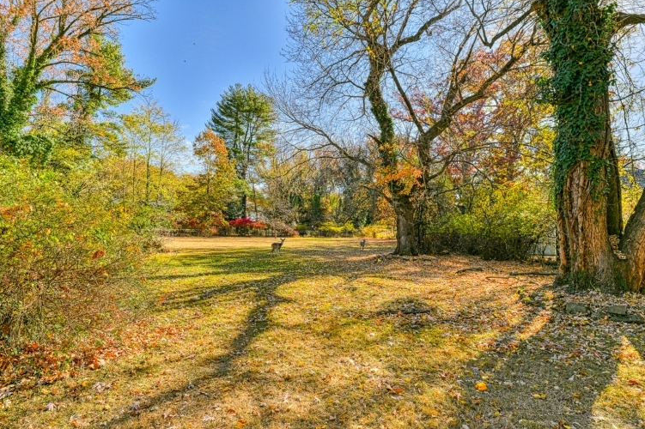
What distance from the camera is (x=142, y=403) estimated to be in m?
2.77

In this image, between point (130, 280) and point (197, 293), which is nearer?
point (130, 280)

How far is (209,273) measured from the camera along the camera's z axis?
29.4 feet

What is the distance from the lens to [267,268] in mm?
9980

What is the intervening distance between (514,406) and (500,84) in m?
9.87

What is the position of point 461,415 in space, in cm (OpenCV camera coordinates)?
(116, 169, 261)

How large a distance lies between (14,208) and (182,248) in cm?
1471

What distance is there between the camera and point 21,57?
1278 cm

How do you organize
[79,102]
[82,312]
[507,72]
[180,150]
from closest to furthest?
[82,312], [507,72], [79,102], [180,150]

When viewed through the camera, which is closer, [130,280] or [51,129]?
[130,280]

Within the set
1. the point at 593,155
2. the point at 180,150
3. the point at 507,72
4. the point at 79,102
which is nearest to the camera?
the point at 593,155

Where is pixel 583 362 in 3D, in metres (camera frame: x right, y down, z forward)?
(2.90, 1.65, 3.52)

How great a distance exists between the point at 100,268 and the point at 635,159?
9.78 metres

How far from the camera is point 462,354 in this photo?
12.5ft

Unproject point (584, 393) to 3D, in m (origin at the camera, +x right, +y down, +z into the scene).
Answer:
(2.40, 1.65, 2.90)

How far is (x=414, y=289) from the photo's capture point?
7.08 m

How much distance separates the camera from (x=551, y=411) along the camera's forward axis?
2.66 metres

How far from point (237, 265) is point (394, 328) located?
7.17 metres

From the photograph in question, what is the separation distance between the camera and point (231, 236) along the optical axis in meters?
29.9

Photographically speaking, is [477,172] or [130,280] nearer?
[130,280]

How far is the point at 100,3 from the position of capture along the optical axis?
13205mm

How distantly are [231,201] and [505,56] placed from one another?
2594 centimetres

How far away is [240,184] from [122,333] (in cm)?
2826
